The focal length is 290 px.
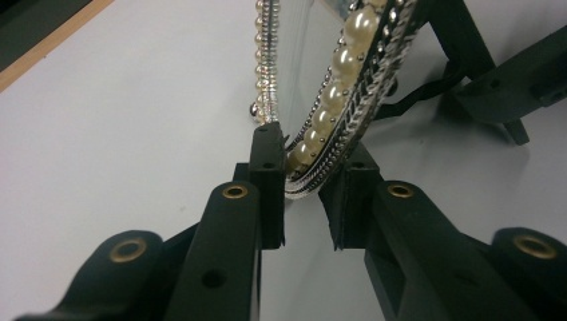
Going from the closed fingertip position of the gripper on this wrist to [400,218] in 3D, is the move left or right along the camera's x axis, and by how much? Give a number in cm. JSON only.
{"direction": "right", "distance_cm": 2.2}

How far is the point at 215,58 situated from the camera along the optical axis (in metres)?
0.232

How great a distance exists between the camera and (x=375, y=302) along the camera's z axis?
11.5 cm

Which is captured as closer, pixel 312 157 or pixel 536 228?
pixel 312 157

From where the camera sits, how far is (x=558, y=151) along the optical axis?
0.132 meters

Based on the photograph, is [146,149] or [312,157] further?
[146,149]

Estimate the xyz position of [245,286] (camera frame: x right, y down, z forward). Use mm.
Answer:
(-7, 22, 50)

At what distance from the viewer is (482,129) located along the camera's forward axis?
0.147m

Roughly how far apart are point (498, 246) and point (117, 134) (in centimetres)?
22.2

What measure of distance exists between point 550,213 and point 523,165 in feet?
0.077

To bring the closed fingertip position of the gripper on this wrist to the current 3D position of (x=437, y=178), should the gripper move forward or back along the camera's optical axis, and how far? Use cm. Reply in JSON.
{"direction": "forward", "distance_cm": 3.0}

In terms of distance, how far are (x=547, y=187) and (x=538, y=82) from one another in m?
0.051

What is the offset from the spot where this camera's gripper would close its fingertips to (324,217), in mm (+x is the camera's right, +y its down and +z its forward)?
(15, 32, 31)

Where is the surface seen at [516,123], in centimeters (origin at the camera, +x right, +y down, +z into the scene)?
(10.6, -1.7, 13.1)

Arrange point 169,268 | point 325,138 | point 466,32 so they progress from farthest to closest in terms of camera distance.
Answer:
point 466,32
point 325,138
point 169,268

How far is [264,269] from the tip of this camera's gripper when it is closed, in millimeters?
60

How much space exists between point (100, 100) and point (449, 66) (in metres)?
0.251

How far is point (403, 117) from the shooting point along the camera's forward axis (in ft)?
0.533

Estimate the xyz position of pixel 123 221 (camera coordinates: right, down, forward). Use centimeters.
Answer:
(-9.0, 3.4, 16.2)

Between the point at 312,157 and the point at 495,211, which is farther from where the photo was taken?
the point at 495,211

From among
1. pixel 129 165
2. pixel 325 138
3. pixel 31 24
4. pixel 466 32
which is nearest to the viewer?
pixel 325 138

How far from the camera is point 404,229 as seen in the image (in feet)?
0.205

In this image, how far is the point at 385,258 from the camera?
7.4 cm

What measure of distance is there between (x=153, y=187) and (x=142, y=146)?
1.49 inches

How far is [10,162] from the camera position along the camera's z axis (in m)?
0.215

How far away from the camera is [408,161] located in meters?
0.146

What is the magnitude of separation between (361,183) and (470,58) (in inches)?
4.35
